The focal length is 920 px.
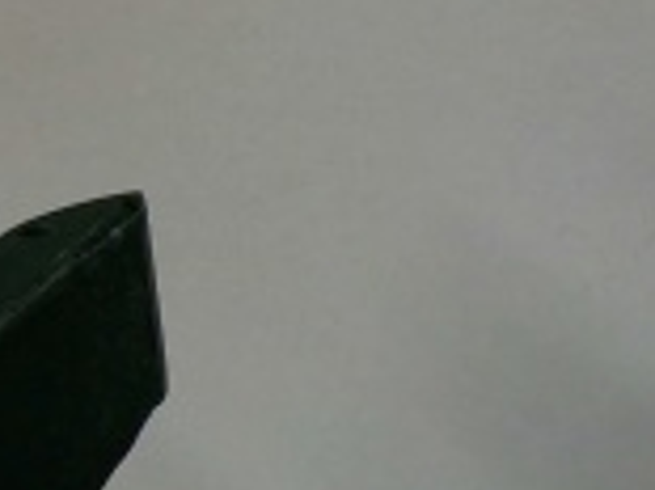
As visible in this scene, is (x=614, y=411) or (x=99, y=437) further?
(x=614, y=411)

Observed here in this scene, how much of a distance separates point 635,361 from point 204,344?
0.074 metres

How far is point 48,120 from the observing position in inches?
8.76

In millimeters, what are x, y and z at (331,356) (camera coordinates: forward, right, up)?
(157, 2, -18)

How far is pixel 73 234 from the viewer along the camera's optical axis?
8.7 centimetres

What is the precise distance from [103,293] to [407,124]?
0.104 m

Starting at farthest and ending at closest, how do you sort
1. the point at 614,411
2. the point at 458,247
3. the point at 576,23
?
1. the point at 576,23
2. the point at 458,247
3. the point at 614,411

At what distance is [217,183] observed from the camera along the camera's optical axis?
0.191m

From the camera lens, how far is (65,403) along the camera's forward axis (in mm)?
82

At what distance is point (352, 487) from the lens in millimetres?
142

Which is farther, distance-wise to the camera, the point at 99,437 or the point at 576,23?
the point at 576,23

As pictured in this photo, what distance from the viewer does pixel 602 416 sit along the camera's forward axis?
0.434 feet

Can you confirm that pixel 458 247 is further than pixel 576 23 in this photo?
No

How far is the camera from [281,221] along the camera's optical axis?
17.9 centimetres

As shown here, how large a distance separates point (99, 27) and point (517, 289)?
138 mm

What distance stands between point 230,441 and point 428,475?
34 millimetres

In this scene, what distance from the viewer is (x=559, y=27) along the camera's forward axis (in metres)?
0.181

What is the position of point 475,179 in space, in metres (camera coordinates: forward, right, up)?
(0.167, 0.027, 0.012)

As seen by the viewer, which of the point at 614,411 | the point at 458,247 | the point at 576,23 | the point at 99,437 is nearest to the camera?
the point at 99,437

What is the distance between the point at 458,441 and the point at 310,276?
0.044m

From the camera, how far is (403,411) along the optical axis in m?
0.146

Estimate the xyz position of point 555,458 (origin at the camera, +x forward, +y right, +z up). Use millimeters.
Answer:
(132, 33, -31)
